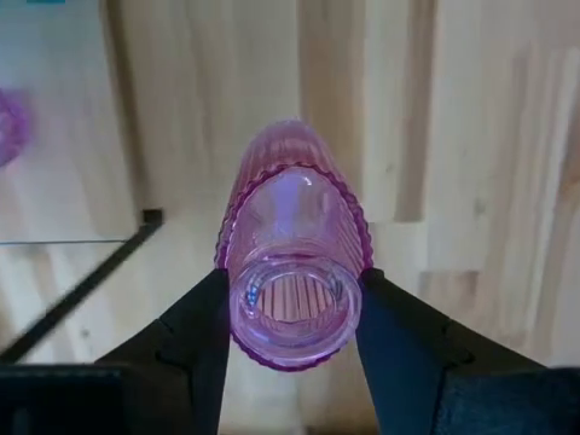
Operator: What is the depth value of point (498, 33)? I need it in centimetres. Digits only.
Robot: 25.6
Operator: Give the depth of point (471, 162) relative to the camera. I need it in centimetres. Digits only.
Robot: 28.1
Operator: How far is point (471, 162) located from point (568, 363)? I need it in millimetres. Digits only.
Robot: 182
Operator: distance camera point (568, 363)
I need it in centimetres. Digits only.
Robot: 32.0
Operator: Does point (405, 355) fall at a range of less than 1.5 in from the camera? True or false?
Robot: false
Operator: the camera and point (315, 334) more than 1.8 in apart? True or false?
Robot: true
